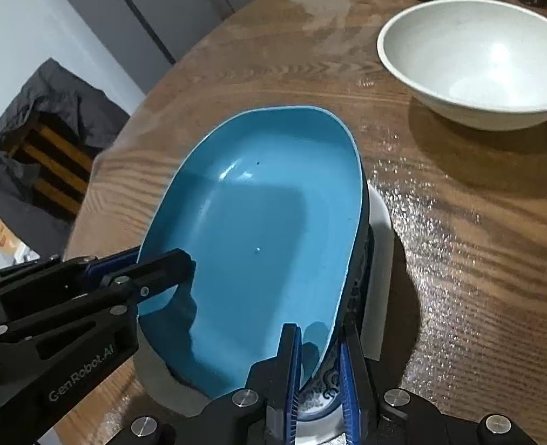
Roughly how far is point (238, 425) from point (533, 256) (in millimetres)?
165

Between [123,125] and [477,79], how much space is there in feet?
3.042

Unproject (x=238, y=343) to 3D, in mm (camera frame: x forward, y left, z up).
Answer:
(142, 16, -54)

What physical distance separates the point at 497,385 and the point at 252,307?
0.404 ft

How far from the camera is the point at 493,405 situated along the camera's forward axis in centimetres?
11.2

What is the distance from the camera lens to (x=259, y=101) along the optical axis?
0.300m

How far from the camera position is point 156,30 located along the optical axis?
1201 mm

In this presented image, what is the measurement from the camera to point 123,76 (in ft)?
5.332

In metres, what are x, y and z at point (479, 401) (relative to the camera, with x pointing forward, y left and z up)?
(0.116, -0.094, -0.083)

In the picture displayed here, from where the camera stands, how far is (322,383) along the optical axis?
0.383 ft

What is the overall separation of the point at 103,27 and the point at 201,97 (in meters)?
1.463

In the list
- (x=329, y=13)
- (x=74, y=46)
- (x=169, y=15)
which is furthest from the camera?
(x=74, y=46)

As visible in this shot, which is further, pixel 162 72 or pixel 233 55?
pixel 162 72

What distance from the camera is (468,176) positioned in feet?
0.577

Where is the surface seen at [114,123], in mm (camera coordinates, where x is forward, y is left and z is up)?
(866, 469, 293)

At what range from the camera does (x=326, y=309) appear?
12.3 centimetres

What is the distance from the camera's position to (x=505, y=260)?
0.143 m

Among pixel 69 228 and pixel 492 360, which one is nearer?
pixel 492 360

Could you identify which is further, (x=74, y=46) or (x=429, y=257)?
(x=74, y=46)

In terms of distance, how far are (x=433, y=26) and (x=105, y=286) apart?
0.881 ft

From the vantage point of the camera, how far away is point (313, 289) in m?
0.132

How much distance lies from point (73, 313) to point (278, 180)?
0.113m

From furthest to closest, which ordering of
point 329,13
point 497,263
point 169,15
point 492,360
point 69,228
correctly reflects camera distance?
point 169,15 > point 69,228 > point 329,13 > point 497,263 > point 492,360
